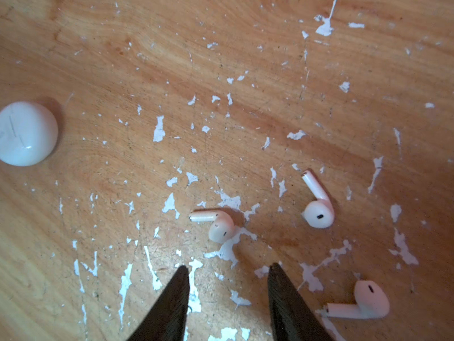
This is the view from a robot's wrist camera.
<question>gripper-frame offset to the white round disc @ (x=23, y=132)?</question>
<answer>15.5 centimeters left, 4.2 centimeters up, 8.0 centimeters forward</answer>
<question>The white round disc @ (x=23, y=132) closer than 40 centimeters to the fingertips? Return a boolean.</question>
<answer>True</answer>
